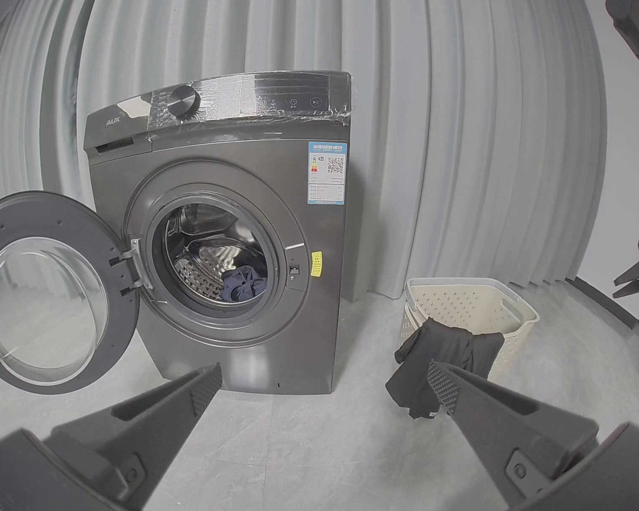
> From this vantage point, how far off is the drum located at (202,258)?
It's roughly 775 millimeters from the lens.
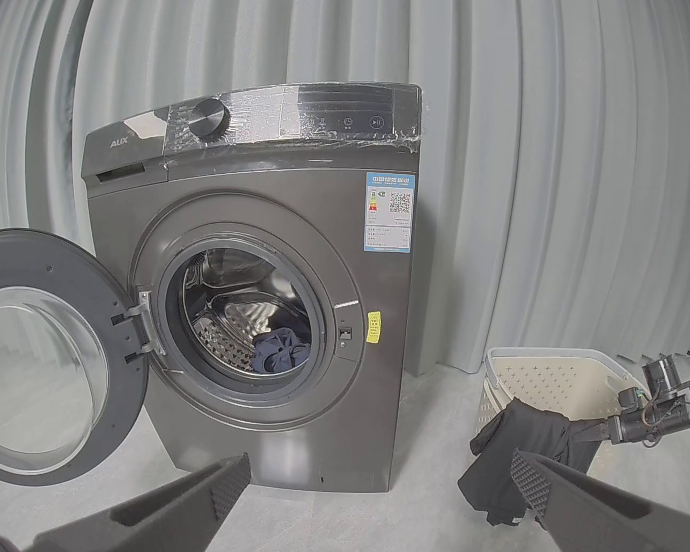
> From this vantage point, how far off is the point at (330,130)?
It's roughly 354 millimeters from the lens.
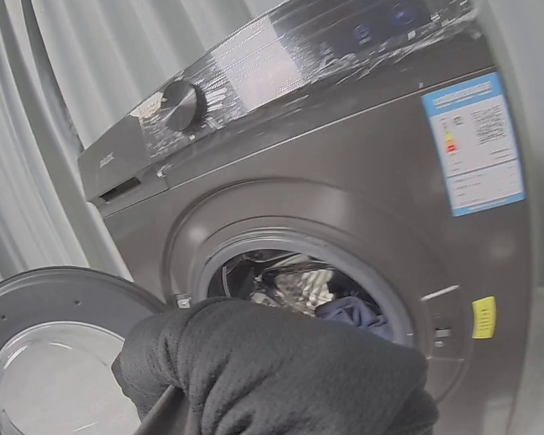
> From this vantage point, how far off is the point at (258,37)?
It's roughly 251 millimeters from the lens.
